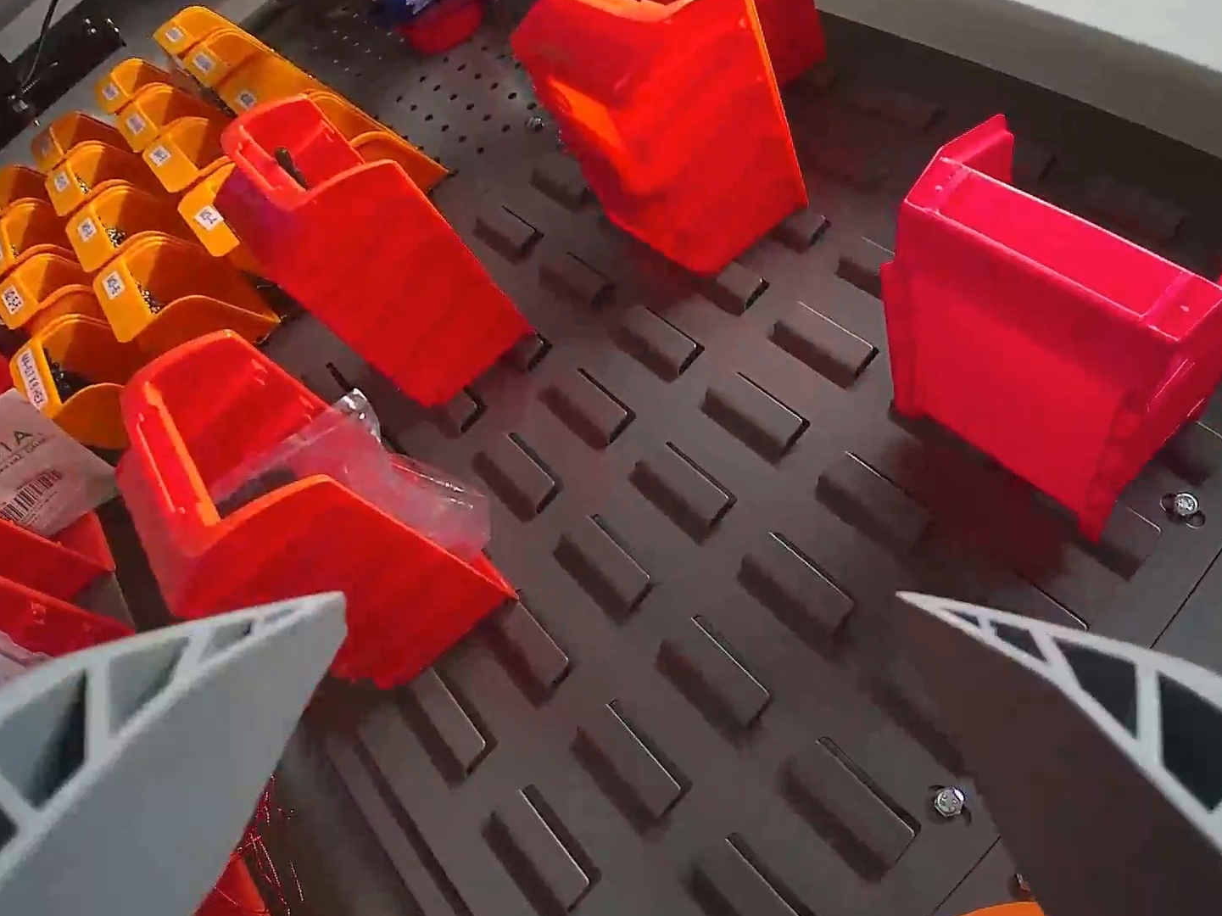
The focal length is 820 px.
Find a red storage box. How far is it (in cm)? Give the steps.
Location: (203, 406)
Endpoints: (126, 388), (419, 672)
Apparent size = √((419 − 126)² + (672 − 388)²) = 408 px
True size ≈ 17.5 cm
Depth = focal length × true size / apparent size = 820 × 17.5 / 408 = 35.2 cm
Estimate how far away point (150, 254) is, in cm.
53.2
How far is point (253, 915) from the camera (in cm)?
30.9
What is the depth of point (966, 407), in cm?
31.9
